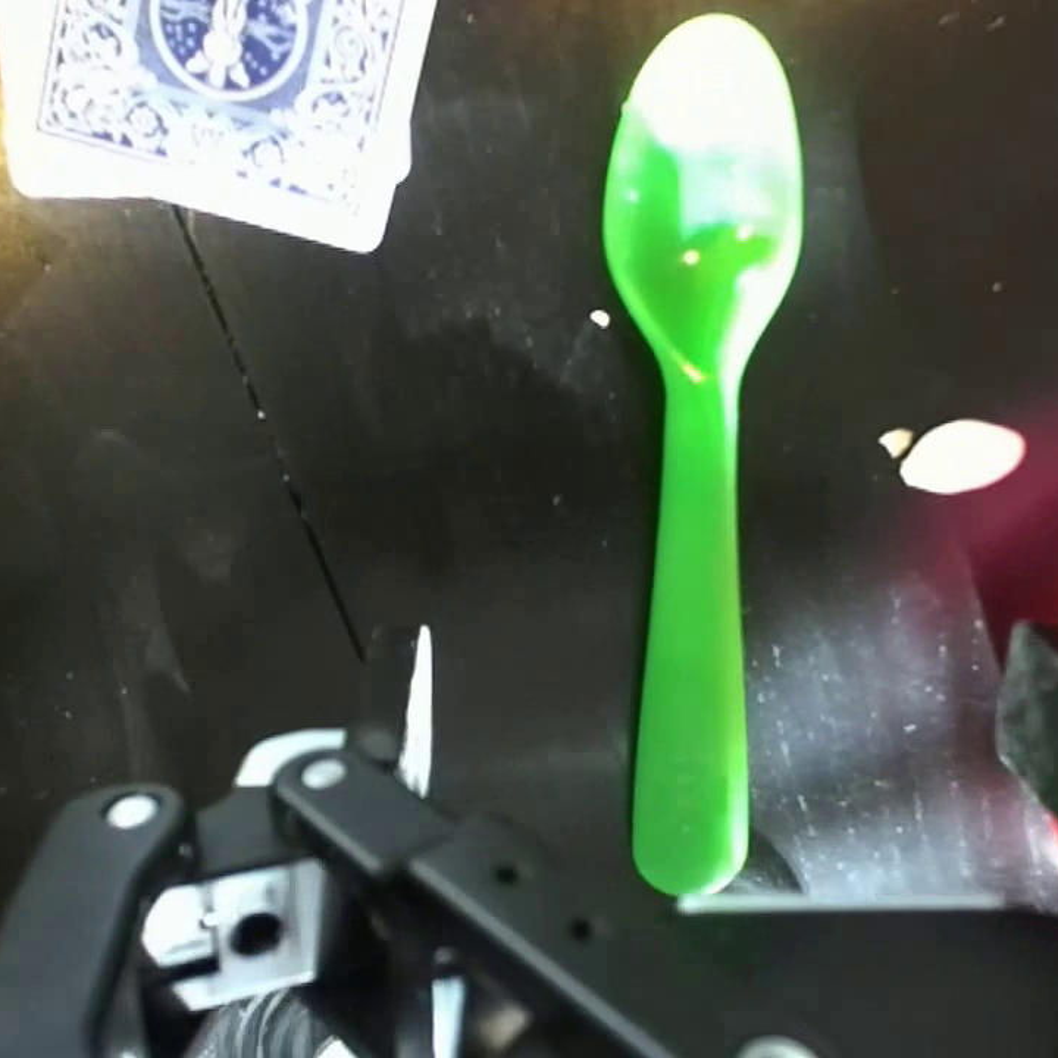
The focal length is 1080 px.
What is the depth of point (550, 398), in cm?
19.5
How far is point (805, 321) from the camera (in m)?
0.194
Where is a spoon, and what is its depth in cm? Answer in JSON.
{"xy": [700, 440], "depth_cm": 19.4}
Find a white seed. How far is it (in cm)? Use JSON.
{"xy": [963, 454], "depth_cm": 20.1}
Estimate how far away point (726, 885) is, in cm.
22.1
